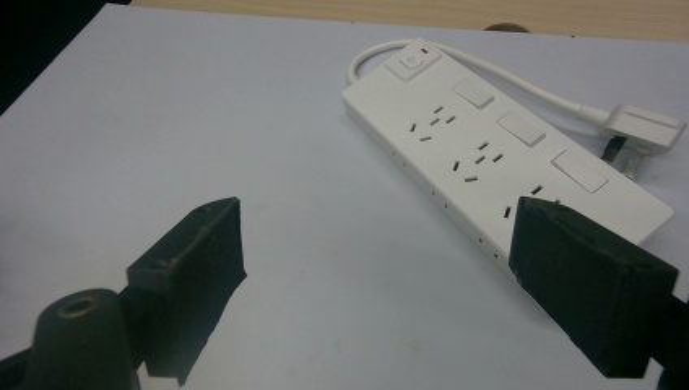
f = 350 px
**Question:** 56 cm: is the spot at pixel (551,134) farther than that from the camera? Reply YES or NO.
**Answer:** NO

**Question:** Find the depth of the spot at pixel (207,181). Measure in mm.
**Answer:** 312 mm

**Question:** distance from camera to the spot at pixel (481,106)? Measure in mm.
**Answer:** 247 mm

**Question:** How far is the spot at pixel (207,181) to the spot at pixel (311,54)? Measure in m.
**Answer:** 0.162 m

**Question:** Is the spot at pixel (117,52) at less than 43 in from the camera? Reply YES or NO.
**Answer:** YES

